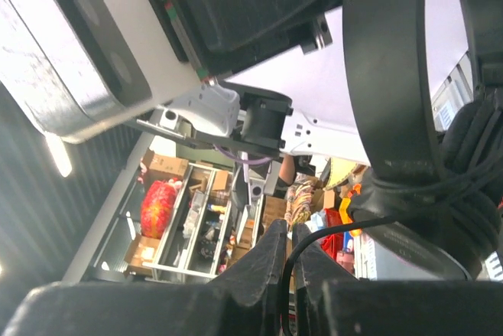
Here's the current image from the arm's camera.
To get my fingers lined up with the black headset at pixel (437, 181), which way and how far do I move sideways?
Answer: right by 2.1 in
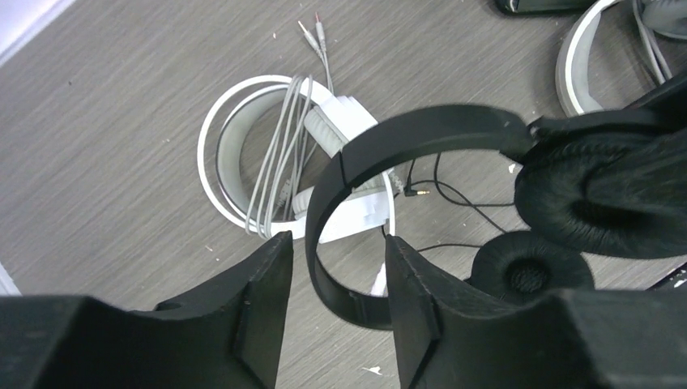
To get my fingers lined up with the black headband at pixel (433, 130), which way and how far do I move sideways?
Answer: right by 1.4 in
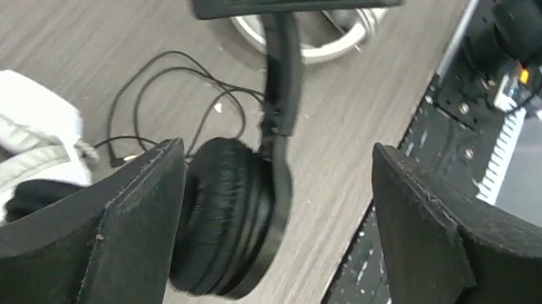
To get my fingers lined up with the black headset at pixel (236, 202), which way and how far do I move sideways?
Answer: left by 0.6 in
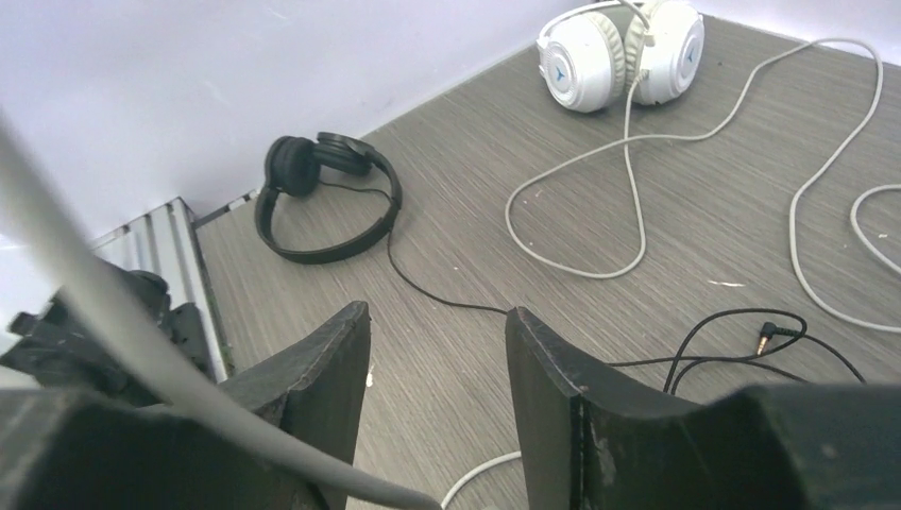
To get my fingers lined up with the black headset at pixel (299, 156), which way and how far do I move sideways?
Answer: left by 6.3 in
